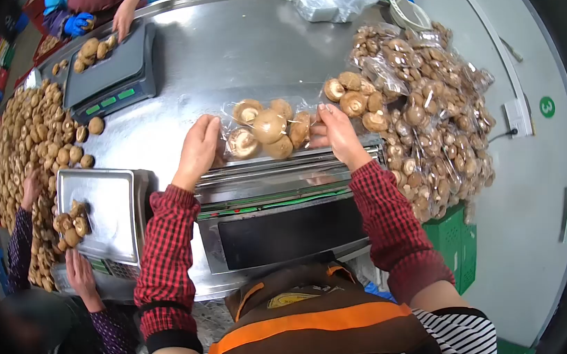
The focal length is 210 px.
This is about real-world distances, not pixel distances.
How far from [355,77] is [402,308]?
0.466 m

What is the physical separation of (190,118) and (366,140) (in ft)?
1.398

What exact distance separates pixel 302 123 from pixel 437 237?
0.955 m

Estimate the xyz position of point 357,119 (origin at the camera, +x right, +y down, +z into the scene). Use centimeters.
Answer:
(19.3, -14.9, 51.7)

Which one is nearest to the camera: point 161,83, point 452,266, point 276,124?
point 276,124

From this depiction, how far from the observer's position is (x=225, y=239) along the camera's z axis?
46.9 cm

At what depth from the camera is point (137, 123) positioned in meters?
0.546

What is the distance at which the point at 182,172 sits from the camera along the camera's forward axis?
1.087 ft

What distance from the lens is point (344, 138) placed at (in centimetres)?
37.1

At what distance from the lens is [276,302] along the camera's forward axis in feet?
1.008

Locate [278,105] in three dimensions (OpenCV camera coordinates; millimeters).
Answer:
(-9, -133, 383)

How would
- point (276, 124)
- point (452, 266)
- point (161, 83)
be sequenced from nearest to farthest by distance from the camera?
point (276, 124), point (161, 83), point (452, 266)

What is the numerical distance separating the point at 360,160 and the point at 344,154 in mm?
35

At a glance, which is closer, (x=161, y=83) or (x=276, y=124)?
(x=276, y=124)

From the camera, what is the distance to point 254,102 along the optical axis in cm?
38.3

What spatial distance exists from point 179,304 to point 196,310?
4.256 ft

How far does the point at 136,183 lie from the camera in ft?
1.538

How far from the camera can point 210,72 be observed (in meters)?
0.598

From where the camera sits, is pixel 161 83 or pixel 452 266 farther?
pixel 452 266

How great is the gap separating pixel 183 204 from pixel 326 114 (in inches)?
12.03

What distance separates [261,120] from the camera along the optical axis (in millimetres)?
370

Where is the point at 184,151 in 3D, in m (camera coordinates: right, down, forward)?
(-0.176, -0.043, 0.345)
